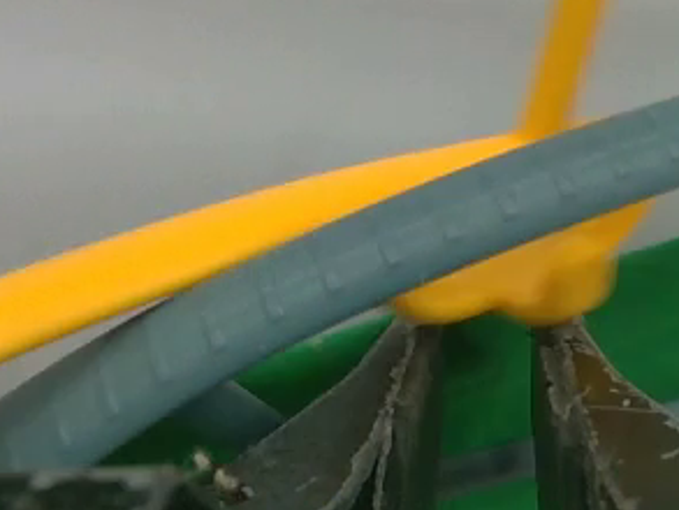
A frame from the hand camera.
depth of the surface at (358,61) (centimetres) ... 26.2
camera-nearest of the surface at (149,24) and the surface at (476,207) ... surface at (476,207)
Distance (the surface at (476,207), the surface at (168,140)) (centimetres) ... 19.3
range to the surface at (68,436) (centimetres) ... 9.8
more distant: the surface at (557,274) or the surface at (135,175) ... surface at (135,175)
direct distance the surface at (149,24)–the surface at (557,274) (centimetres) ... 17.2
distance from camera to the surface at (168,140) (centimetres) ... 27.4
